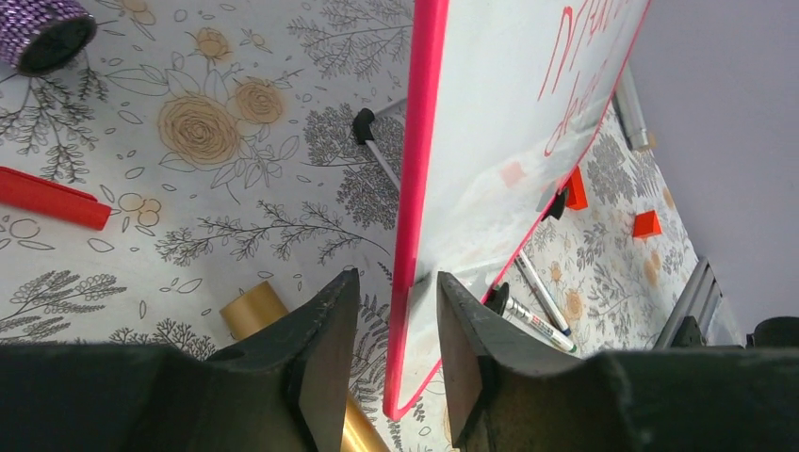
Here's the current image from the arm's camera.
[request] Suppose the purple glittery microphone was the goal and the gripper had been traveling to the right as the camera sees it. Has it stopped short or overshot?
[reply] overshot
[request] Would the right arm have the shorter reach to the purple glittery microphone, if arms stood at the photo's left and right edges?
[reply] no
